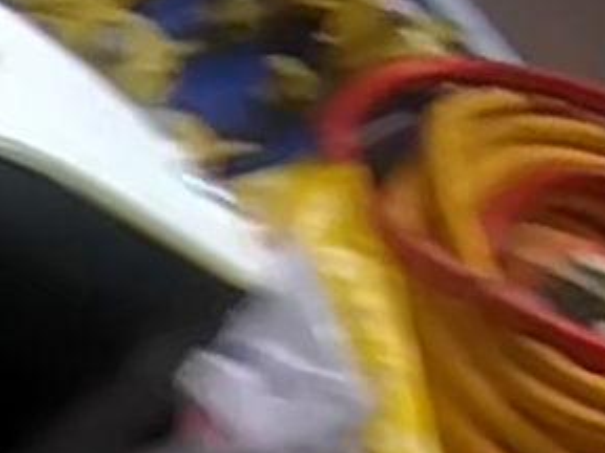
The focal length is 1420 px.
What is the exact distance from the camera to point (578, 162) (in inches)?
34.55

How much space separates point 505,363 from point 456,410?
0.036 m

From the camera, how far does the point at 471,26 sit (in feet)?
3.472

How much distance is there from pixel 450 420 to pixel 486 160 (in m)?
0.198

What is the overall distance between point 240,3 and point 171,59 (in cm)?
7.1

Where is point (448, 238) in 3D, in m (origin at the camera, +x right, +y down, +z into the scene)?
(0.084, 0.007, 0.810)

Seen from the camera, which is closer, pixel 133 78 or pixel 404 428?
pixel 404 428

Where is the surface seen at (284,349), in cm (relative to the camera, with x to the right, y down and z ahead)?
(-0.8, 5.8, 67.4)

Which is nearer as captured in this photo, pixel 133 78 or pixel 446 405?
pixel 446 405

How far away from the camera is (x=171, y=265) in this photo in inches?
8.32

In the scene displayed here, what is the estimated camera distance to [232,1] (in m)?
1.020

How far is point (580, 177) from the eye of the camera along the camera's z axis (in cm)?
87.7

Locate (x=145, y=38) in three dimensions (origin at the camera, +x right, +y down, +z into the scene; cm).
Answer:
(-10.7, -12.9, 97.9)

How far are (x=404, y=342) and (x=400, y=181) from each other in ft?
0.449

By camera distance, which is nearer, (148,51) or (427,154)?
(427,154)

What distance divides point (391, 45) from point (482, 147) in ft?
0.461

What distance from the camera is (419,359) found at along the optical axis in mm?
739

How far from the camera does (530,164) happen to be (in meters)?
0.881

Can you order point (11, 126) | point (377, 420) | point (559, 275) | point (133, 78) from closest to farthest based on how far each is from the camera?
point (11, 126), point (377, 420), point (559, 275), point (133, 78)

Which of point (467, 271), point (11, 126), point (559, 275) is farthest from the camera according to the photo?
point (559, 275)

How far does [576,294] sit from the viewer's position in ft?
2.763

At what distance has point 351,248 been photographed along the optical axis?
0.742 metres

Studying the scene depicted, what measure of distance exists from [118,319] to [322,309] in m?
0.480
